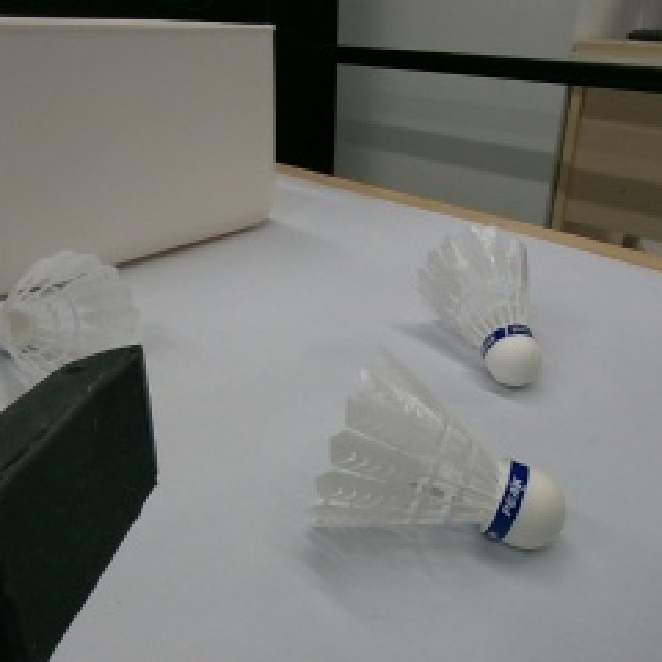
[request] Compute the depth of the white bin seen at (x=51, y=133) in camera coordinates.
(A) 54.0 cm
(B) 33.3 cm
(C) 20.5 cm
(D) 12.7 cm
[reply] (B) 33.3 cm
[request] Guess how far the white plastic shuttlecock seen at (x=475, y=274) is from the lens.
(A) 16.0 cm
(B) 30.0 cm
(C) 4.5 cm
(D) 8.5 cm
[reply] (B) 30.0 cm
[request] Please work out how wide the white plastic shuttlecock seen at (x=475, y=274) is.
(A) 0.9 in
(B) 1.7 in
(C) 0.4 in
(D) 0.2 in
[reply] (B) 1.7 in
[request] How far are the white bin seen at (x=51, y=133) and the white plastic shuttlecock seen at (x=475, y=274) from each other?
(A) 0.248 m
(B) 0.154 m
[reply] (A) 0.248 m
